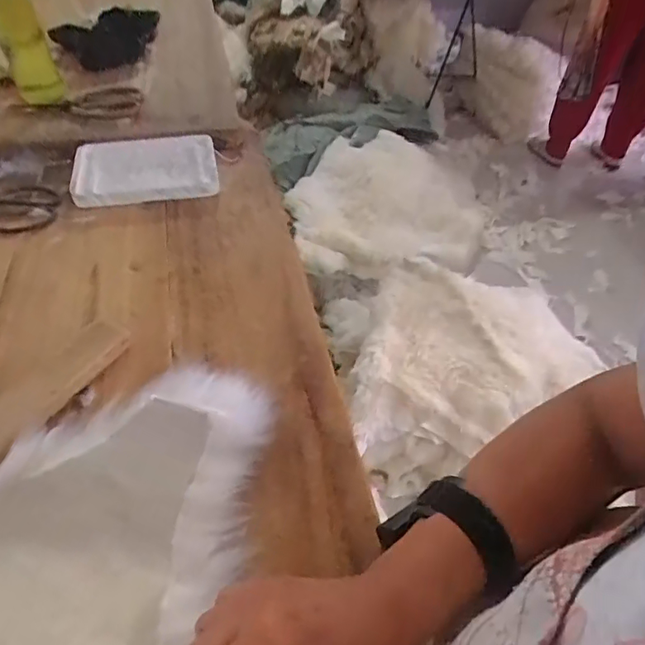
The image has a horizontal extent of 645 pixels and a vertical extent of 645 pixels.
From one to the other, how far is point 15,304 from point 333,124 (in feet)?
7.263

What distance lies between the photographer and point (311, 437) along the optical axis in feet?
1.484

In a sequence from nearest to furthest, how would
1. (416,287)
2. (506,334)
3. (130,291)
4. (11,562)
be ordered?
(11,562) < (130,291) < (506,334) < (416,287)

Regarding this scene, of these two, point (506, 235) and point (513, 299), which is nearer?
point (513, 299)

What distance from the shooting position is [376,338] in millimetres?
1298

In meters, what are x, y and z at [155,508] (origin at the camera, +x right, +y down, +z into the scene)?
(-0.126, 0.142, 0.388)

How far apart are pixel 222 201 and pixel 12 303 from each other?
0.955ft

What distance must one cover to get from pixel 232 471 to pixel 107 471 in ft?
0.321

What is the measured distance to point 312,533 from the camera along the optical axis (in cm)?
39.9

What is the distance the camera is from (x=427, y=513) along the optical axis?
32.4cm

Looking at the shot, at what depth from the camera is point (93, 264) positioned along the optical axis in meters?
0.604

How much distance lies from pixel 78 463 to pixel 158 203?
0.392 metres

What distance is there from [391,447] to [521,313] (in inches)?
19.16

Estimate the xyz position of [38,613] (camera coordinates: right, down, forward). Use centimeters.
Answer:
(-18.5, 18.9, 33.2)

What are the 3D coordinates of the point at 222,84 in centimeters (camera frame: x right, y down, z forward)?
(-16.5, -39.0, 83.7)

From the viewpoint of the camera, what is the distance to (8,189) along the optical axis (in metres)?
0.716

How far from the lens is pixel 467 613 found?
0.959 feet

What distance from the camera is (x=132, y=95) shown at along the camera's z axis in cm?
82.8

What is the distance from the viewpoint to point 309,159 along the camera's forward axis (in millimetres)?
2335

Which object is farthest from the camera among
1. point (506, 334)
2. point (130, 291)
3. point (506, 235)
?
point (506, 235)

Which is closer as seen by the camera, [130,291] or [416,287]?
[130,291]

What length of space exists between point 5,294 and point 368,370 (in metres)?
0.821
